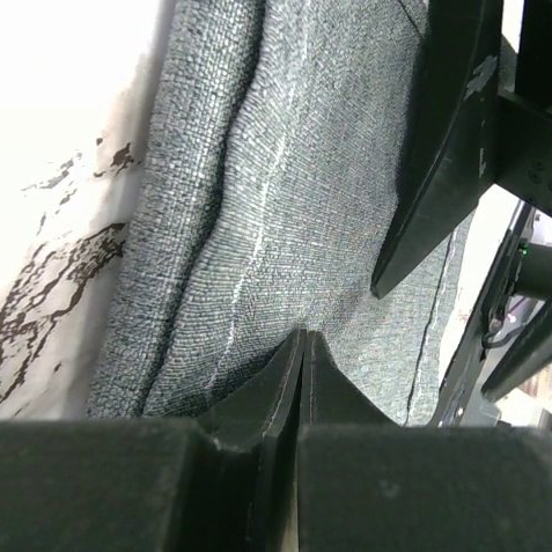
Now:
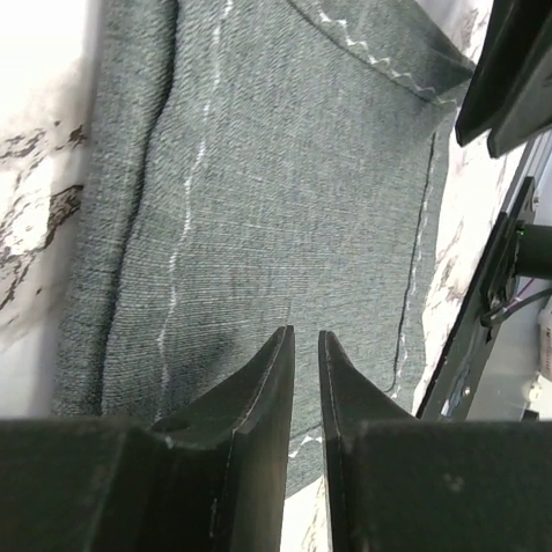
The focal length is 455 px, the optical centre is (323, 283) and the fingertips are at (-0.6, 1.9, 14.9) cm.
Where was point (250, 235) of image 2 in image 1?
[312, 255]
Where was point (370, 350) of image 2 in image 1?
[390, 387]
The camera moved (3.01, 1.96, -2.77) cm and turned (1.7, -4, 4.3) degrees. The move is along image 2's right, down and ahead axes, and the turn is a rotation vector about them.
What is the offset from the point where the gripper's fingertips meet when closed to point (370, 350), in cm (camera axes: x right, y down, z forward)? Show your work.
Same point in image 1: (390, 387)
Lens distortion: small
Without the rotation = (390, 387) rotated by (-1.7, 4, -4.3) degrees = (432, 396)
Parallax in x = 432 - 370 = 62 px
Pixels from centre = 432 - 323 = 109 px
Depth = (focal length * move right - pixels from centre * move ahead) / parallax = (455 * 3.01 - 109 * (-2.77)) / 62 = (1369.55 - (-301.93)) / 62 = 1671.48 / 62 = 27.0 cm
Right of the camera = (x - centre x) * depth / focal length = (370 - 323) * 27.0 / 455 = 2.8 cm
Down from the camera = (y - centre y) * depth / focal length = (350 - 283) * 27.0 / 455 = 4.0 cm
From the fingertips = (right, down, depth) - fingertips = (2.8, 4.0, 27.0) - (-0.6, 1.9, 14.9) = (3.4, 2.1, 12.1) cm
Between the fingers? no
